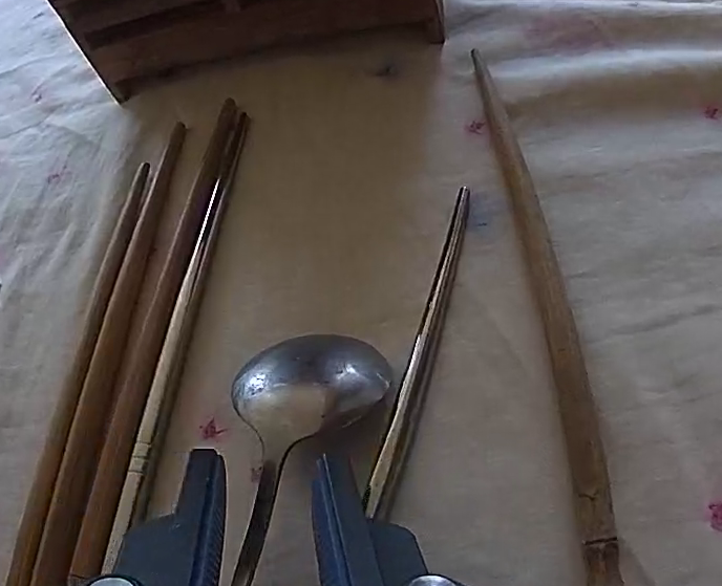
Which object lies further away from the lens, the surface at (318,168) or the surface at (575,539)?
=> The surface at (318,168)
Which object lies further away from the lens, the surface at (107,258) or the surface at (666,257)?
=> The surface at (107,258)
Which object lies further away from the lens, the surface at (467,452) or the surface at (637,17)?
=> The surface at (637,17)
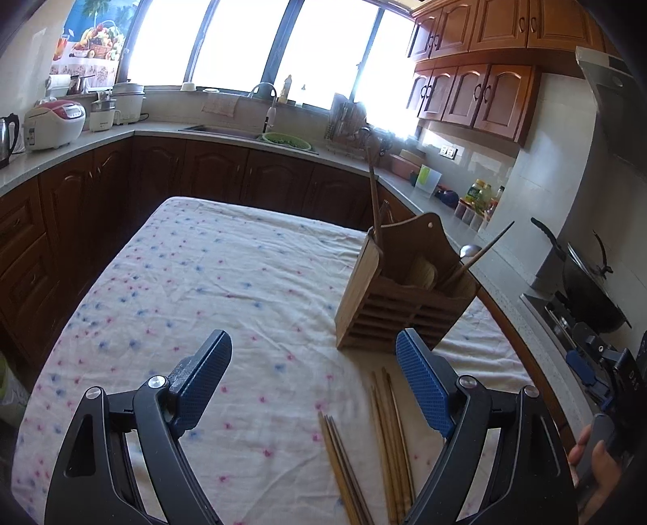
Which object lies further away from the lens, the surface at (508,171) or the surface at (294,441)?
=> The surface at (508,171)
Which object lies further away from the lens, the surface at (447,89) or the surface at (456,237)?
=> The surface at (447,89)
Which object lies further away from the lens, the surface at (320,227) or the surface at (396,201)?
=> The surface at (396,201)
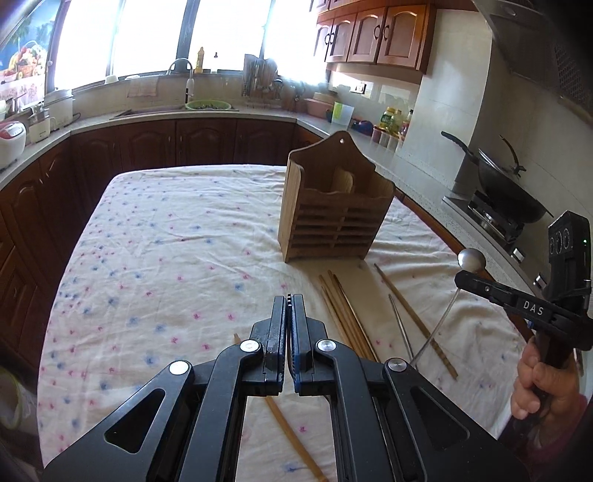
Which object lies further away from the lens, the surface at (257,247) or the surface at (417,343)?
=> The surface at (257,247)
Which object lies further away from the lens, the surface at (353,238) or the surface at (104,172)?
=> The surface at (104,172)
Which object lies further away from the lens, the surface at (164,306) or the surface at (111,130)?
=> The surface at (111,130)
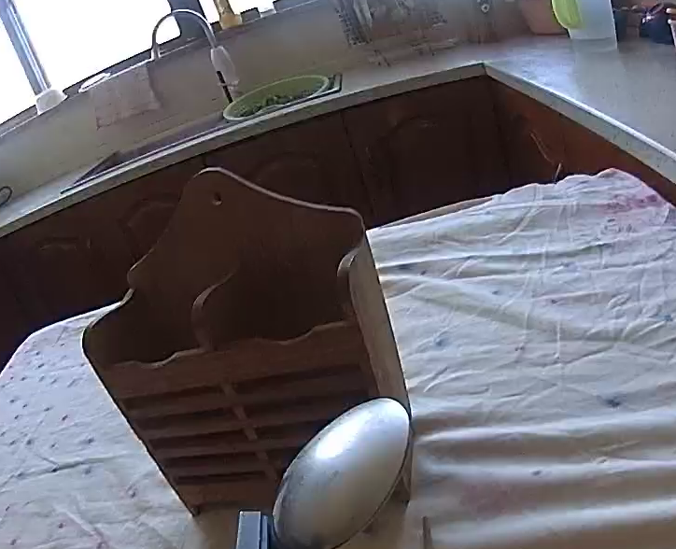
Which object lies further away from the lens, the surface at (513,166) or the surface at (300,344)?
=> The surface at (513,166)
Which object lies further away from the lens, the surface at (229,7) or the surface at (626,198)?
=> The surface at (229,7)
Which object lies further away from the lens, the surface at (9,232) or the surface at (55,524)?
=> The surface at (9,232)
